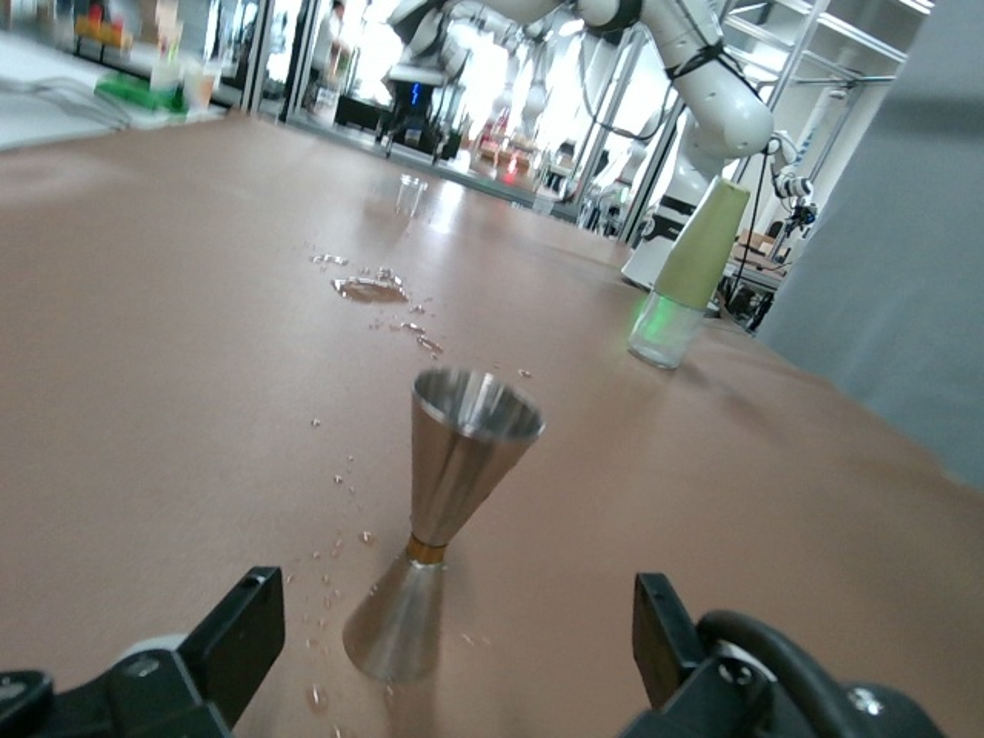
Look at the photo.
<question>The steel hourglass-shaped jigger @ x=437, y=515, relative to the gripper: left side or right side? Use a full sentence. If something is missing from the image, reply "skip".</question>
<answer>In the photo, the steel hourglass-shaped jigger @ x=437, y=515 is found to the left of the gripper.</answer>
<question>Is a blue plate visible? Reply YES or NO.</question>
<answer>NO.</answer>
